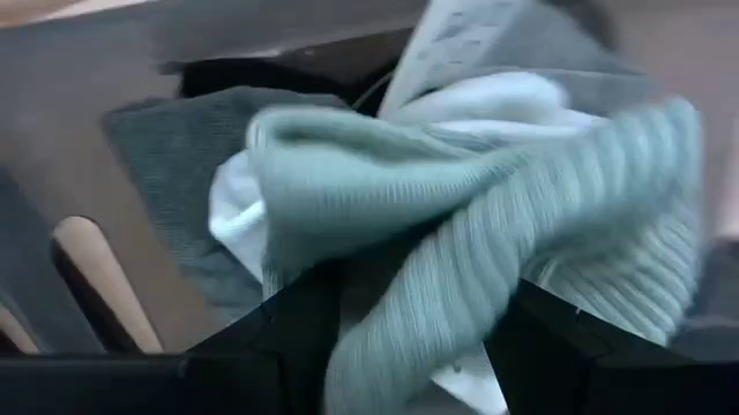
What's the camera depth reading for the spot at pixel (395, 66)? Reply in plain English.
Roughly 6.0 inches from the viewpoint.

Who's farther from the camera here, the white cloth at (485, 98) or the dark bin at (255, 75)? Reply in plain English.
Probably the dark bin.

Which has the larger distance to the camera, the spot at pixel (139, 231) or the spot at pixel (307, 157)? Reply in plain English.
The spot at pixel (139, 231) is farther.

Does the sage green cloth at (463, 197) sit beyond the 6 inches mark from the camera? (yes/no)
No.

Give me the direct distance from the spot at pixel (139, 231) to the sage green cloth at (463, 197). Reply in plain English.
Straight line: 5.8 inches.

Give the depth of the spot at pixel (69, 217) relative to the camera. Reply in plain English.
I'd say 6.4 inches.

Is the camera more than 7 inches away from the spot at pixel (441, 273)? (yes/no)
No.

